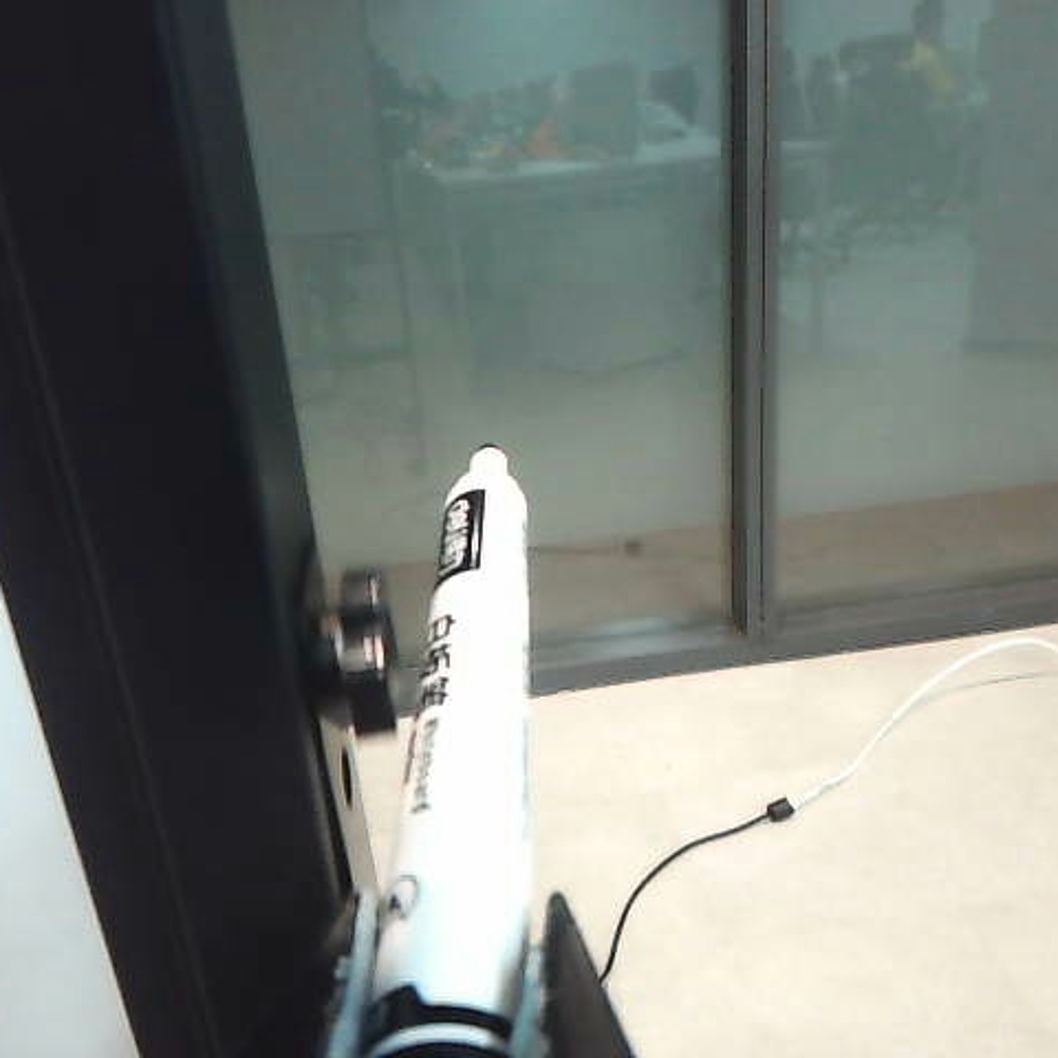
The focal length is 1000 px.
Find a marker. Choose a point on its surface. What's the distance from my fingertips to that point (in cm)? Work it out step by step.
Where the fingertips would meet: pixel (459, 916), depth: about 9.6 cm
Marker: pixel (455, 904), depth: about 9.4 cm
Forward = object depth - fingertip depth = 9.4 - 9.6 = -0.2 cm
Right of the fingertips: about 0.0 cm
Down from the fingertips: about -0.2 cm
Distance = sqrt(forward^2 + right^2 + down^2) = sqrt((-0.2)^2 + 0.0^2 + (-0.2)^2) = 0.3 cm
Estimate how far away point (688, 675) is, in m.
1.833
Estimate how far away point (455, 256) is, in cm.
142.3
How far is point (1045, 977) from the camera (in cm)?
117.4
